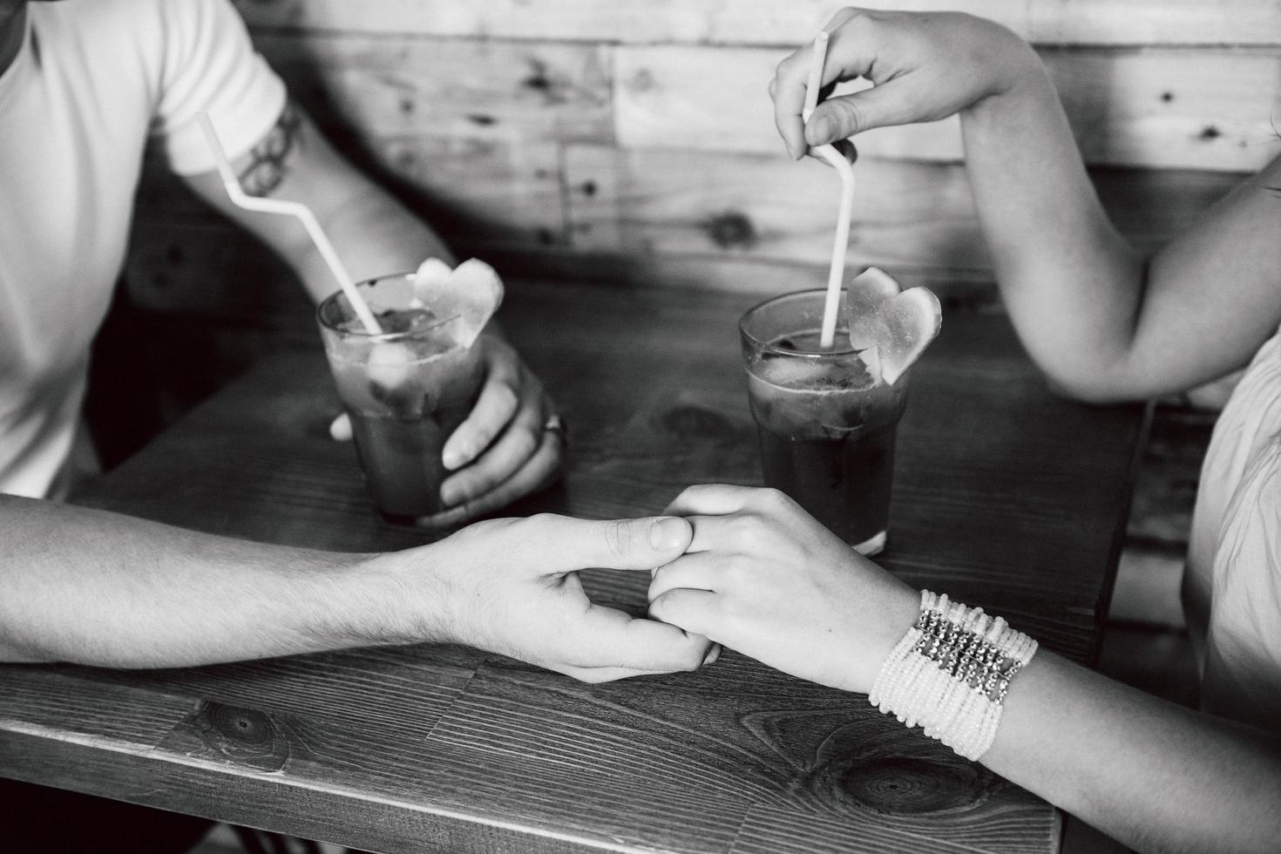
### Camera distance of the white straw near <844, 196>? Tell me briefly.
I'd say 81.7 cm.

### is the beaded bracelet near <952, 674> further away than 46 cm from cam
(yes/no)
Yes.

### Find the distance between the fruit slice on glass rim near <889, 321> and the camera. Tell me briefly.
Roughly 82.5 cm.

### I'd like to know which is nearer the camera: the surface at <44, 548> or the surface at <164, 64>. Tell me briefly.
The surface at <44, 548> is closest.

